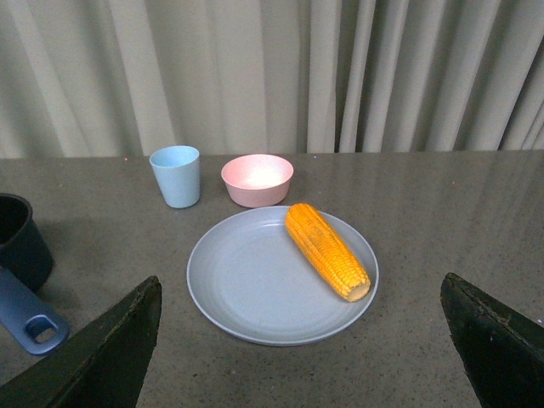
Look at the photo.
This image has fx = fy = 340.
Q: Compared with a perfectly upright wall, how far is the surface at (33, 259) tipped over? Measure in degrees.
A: 5
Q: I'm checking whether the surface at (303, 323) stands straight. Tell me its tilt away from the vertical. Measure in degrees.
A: 89
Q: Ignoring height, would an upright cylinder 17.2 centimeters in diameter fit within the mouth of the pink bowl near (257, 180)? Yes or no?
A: No
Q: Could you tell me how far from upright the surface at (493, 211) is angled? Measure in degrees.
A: 90
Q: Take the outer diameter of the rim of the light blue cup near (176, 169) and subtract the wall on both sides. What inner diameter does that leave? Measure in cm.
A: 7.0
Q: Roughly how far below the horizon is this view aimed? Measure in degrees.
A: 33
